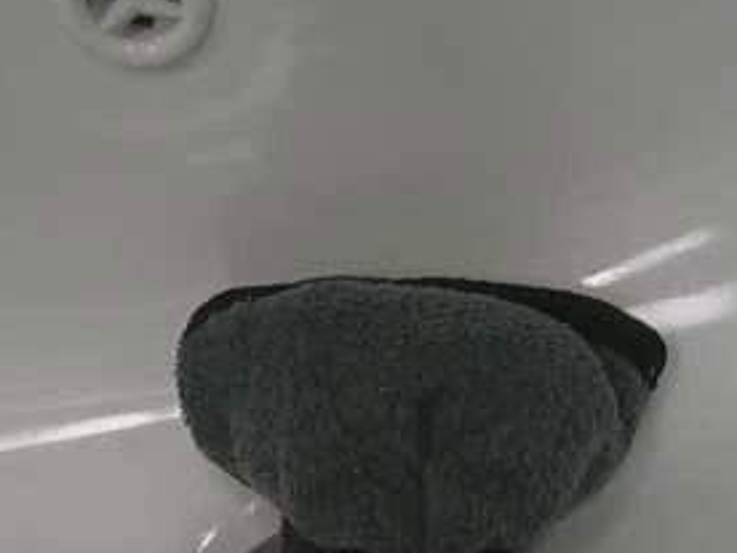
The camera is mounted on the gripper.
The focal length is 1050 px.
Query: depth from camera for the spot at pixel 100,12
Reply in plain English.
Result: Relative to the camera, the spot at pixel 100,12 sits at a depth of 7.8 inches.
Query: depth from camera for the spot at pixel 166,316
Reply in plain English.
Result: Relative to the camera, the spot at pixel 166,316 sits at a depth of 8.9 inches.
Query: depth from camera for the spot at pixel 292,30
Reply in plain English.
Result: Relative to the camera, the spot at pixel 292,30 sits at a depth of 7.7 inches.
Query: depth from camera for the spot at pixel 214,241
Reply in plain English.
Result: Relative to the camera, the spot at pixel 214,241 sits at a depth of 8.6 inches.
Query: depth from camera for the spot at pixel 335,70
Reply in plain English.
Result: Relative to the camera, the spot at pixel 335,70 sits at a depth of 7.8 inches.
